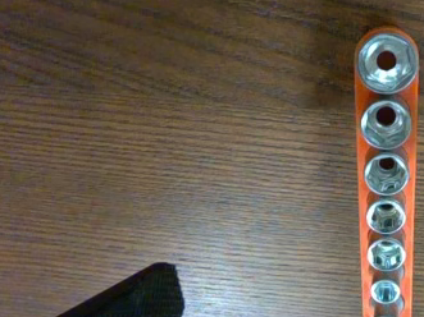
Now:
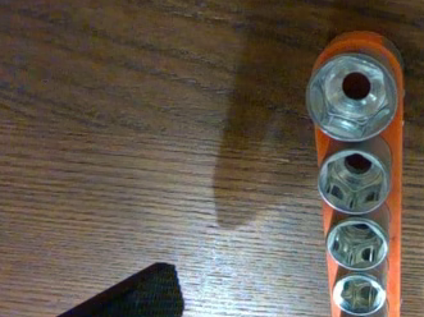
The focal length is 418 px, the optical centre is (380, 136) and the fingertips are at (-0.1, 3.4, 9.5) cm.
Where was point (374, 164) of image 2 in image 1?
[399, 112]
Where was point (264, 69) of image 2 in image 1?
[316, 54]
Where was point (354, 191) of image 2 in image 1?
[383, 136]
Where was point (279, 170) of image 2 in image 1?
[322, 132]
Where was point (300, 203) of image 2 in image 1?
[336, 159]
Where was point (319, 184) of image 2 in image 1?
[359, 129]
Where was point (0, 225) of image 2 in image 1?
[94, 180]
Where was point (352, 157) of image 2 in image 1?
[383, 111]
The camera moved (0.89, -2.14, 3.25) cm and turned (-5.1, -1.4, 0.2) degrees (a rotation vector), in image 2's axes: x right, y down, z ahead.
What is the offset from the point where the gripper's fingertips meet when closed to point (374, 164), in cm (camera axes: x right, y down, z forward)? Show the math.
Match in image 1: (399, 112)
Lens distortion: small
With the camera's turn undone = (399, 112) rotated by (5.1, 1.4, -0.2) degrees = (409, 74)
Disparity in y = 74 - 164 = -90 px
Pixels from centre = 74 - 136 = -62 px
Depth = (focal length * move down - pixels from centre * move ahead) / disparity = (418 * (-2.14) - (-62) * 3.25) / (-90) = (-894.52 - (-201.5)) / (-90) = -693.02 / (-90) = 7.7 cm
Right of the camera = (x - centre x) * depth / focal length = (374 - 380) * 7.7 / 418 = -0.1 cm
Down from the camera = (y - centre y) * depth / focal length = (164 - 136) * 7.7 / 418 = 0.5 cm
Offset = (right, down, depth) - fingertips = (-0.1, 0.5, 7.7) - (-0.1, 3.4, 9.5) = (0.0, -2.9, -1.8) cm
Between the fingers? no
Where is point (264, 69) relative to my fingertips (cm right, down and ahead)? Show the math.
Match in image 1: (316, 54)
Lens distortion: small
With the camera's turn undone = (316, 54) rotated by (5.1, 1.4, -0.2) degrees = (325, 15)
Disparity in x = 325 - 264 = 61 px
Pixels from centre = 325 - 380 = -55 px
Depth = (focal length * move right - pixels from centre * move ahead) / disparity = (418 * 0.89 - (-55) * 3.25) / 61 = (372.02 - (-178.75)) / 61 = 550.77 / 61 = 9.0 cm
Right of the camera = (x - centre x) * depth / focal length = (264 - 380) * 9.0 / 418 = -2.5 cm
Down from the camera = (y - centre y) * depth / focal length = (69 - 136) * 9.0 / 418 = -1.4 cm
Offset = (right, down, depth) - fingertips = (-2.5, -1.4, 9.0) - (-0.1, 3.4, 9.5) = (-2.4, -4.8, -0.5) cm
Between the fingers? no
